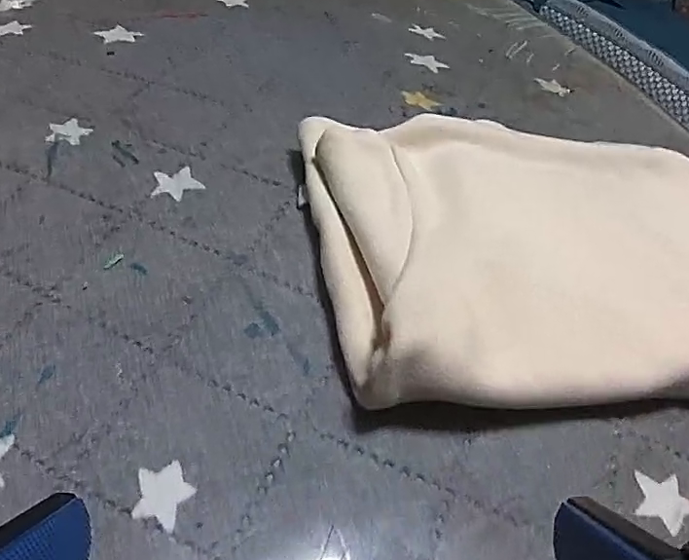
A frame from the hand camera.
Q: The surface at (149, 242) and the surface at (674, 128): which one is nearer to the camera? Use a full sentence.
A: Between the surface at (149, 242) and the surface at (674, 128), the one that comes first in depth is the surface at (149, 242).
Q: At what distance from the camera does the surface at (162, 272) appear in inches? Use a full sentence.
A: The distance between the camera and the surface at (162, 272) comes out to 10 inches.
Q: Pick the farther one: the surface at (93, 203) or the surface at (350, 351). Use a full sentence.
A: As for the surface at (93, 203) and the surface at (350, 351), the farther away is the surface at (93, 203).
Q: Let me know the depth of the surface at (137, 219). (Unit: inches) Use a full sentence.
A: Looking through the camera, the surface at (137, 219) is about 11 inches away.
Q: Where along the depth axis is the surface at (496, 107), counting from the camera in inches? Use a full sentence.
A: The surface at (496, 107) is at a depth of 16 inches.
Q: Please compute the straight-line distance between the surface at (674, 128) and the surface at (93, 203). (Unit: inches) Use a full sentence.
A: The straight-line distance between the surface at (674, 128) and the surface at (93, 203) is 15 inches.
